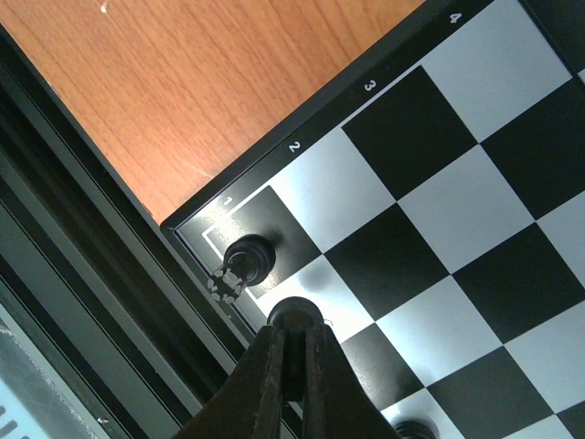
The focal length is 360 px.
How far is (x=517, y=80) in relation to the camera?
110 millimetres

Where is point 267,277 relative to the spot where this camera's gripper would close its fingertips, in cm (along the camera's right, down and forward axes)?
(-1.1, -1.2, 4.0)

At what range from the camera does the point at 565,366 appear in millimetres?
123

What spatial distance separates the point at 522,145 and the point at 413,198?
1.46 inches

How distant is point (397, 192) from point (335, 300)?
45 mm

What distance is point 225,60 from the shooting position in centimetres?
13.9

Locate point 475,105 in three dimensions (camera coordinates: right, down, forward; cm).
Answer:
(5.8, -3.6, 11.3)

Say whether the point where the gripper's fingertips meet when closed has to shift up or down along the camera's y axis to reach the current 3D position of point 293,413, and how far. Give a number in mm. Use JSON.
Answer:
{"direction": "down", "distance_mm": 67}

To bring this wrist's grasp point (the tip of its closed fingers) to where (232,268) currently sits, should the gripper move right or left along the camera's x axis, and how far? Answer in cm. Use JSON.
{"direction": "left", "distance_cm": 2.0}

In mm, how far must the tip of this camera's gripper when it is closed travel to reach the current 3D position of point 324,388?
35

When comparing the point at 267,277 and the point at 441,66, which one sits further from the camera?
the point at 267,277

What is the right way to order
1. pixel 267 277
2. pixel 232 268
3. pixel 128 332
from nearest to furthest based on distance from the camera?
pixel 232 268 → pixel 267 277 → pixel 128 332

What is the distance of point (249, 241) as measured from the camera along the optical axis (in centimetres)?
13.0

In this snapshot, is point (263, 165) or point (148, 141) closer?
point (263, 165)

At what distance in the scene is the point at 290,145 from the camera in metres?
0.125

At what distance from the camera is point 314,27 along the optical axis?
0.431ft

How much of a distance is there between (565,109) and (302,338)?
106mm

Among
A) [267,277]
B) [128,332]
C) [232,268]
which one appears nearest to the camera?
[232,268]

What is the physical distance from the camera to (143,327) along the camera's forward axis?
173 mm

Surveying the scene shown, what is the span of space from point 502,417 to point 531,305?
0.145ft

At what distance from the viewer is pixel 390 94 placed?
117 mm

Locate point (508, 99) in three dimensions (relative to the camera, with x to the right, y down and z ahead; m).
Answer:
(0.068, -0.038, 0.111)

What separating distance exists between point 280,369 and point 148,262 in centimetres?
13.3

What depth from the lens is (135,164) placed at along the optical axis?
0.153 m

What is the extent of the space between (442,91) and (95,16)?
0.453ft

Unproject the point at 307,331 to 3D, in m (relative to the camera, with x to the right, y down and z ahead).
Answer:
(0.004, 0.032, 0.101)
